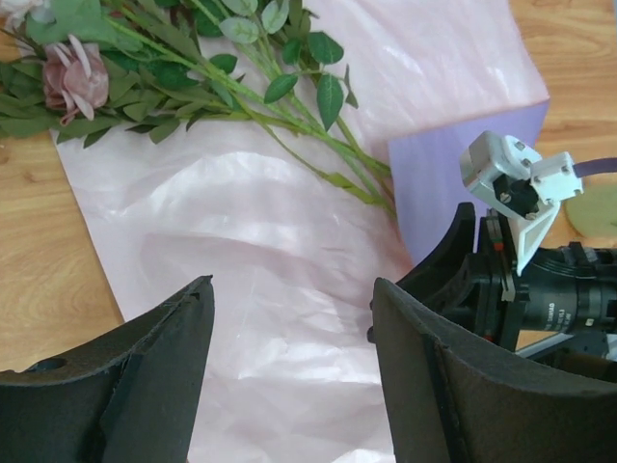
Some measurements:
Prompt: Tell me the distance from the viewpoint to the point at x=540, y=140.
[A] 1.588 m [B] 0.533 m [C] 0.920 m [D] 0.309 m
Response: B

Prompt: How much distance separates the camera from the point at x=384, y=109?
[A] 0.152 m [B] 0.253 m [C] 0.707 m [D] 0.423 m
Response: D

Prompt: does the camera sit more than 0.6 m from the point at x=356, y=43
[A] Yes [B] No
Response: B

